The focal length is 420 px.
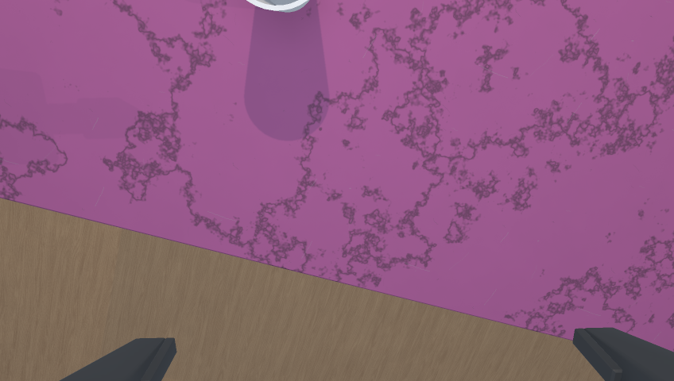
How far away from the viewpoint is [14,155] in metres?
0.378

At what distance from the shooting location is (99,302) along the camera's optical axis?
1304 mm

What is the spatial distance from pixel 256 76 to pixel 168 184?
0.130m

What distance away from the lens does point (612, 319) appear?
18.02 inches

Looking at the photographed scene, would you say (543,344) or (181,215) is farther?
(543,344)

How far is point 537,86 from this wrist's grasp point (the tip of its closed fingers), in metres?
0.347

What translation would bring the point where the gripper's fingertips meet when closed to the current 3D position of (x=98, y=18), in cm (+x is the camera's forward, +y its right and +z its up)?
(23.7, -20.8, 18.2)

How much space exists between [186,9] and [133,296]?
1181 mm

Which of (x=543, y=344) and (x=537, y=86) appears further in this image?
(x=543, y=344)

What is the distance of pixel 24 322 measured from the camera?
131.2 centimetres

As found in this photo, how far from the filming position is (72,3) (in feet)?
1.129

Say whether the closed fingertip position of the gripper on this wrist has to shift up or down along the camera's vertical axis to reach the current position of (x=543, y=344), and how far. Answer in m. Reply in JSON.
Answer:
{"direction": "down", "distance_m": 0.482}

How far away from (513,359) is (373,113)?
4.480ft

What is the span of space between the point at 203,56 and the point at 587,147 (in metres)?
0.363

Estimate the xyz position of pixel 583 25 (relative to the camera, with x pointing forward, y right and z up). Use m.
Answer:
(0.367, 0.216, 0.145)

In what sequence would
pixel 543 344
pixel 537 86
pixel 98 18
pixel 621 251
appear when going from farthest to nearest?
pixel 543 344 > pixel 621 251 > pixel 537 86 > pixel 98 18

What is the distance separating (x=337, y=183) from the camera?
15.71 inches

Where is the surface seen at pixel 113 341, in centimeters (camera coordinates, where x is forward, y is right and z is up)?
(134.6, -71.7, -48.5)

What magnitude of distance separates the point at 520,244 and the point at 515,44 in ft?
0.635

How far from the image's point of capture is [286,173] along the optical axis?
39.4 cm

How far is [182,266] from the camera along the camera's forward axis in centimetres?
128.1

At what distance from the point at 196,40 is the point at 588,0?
0.338 m

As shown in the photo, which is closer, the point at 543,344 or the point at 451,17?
the point at 451,17

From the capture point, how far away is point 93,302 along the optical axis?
1.303 metres

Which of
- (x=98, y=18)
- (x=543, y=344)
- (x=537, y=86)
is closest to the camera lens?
(x=98, y=18)

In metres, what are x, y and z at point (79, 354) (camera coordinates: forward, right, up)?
(1.354, -0.831, -0.529)

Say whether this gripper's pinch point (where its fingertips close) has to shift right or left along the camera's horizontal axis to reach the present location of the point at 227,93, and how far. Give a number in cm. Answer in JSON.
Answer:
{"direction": "left", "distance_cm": 10.6}
